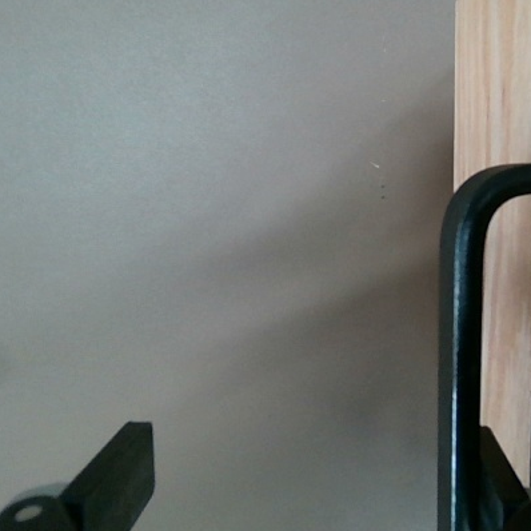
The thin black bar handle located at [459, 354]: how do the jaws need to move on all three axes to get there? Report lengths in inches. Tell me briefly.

Roughly 1.6 inches right, 1.3 inches up and 1.5 inches back.

